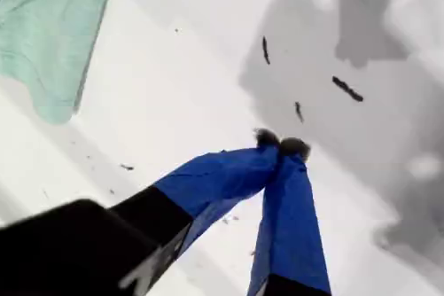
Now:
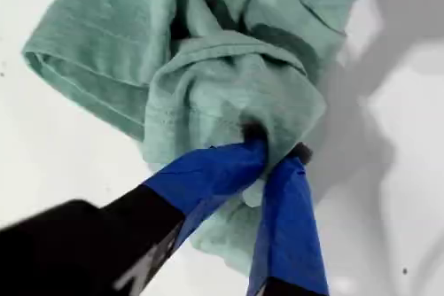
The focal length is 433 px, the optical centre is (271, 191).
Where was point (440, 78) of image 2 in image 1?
out of view
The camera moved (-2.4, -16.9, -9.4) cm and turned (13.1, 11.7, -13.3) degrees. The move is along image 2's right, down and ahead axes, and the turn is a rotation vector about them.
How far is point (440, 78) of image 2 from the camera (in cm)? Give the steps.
Match in image 1: out of view, so can't triangulate
Depth ≈ 21.6 cm
